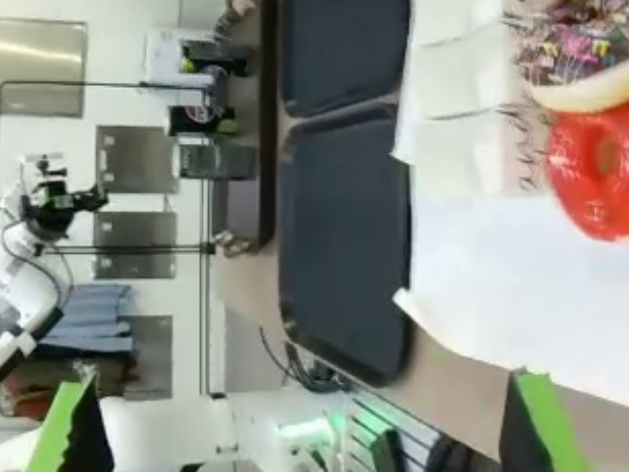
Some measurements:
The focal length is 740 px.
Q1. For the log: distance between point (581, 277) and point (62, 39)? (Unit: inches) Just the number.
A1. 163.0

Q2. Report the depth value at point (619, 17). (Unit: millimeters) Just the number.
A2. 314

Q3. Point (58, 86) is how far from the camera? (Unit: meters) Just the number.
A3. 4.041

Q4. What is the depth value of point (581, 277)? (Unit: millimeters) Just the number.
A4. 411

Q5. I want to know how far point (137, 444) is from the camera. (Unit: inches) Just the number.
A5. 42.3

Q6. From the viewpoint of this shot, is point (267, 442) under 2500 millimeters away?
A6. Yes.

